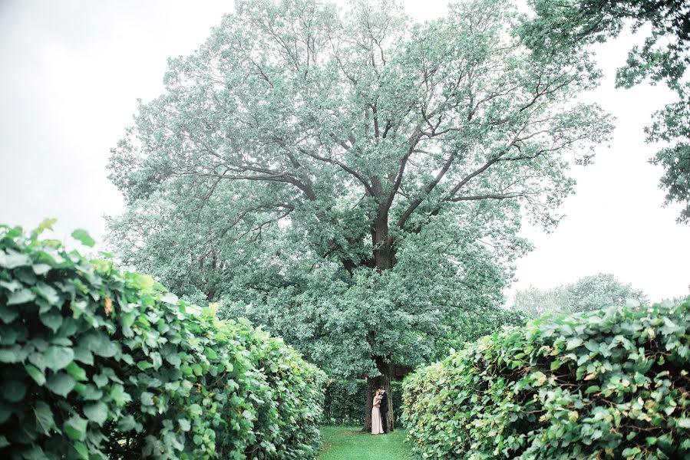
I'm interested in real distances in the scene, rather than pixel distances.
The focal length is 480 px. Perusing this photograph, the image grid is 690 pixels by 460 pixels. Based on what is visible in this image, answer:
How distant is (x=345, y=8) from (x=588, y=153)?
11.2 meters

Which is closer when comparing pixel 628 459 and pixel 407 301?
pixel 628 459

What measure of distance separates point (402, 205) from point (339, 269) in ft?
12.7

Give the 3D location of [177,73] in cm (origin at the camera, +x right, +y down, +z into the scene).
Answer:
(-623, -585, 1802)

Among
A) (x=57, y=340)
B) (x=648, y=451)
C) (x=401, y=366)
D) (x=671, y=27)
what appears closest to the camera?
(x=57, y=340)

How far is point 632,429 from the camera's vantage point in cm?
334

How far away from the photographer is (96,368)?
2564 mm

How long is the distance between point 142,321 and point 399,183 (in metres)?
16.7

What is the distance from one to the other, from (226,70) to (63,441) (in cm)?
1738

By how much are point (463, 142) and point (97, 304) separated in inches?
614

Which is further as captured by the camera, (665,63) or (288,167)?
(288,167)

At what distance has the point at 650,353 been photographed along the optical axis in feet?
11.1

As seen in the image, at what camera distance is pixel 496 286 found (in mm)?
19156

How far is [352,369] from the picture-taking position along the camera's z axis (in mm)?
16312

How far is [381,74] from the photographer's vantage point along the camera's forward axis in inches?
670

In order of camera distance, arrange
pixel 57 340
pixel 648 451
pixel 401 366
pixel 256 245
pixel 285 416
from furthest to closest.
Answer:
pixel 401 366
pixel 256 245
pixel 285 416
pixel 648 451
pixel 57 340

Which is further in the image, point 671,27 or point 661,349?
point 671,27

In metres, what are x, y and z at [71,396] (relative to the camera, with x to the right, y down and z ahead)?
(-1.37, 0.84, 2.43)

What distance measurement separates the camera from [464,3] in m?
16.7

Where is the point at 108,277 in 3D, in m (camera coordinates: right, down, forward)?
(-1.29, 0.26, 2.64)

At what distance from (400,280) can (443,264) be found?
203 cm

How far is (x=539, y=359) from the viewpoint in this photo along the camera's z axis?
177 inches

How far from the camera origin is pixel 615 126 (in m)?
17.9
